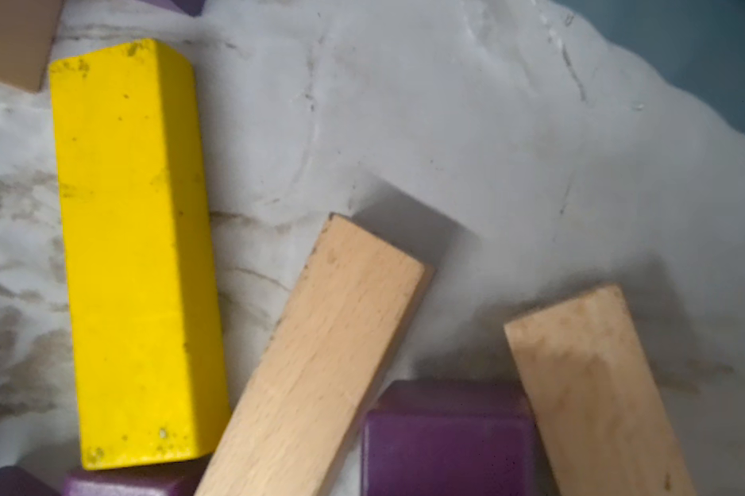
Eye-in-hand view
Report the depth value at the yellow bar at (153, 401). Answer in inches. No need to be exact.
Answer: Somewhere near 5 in.
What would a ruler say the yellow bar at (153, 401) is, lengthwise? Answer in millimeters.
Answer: That's around 89 mm.
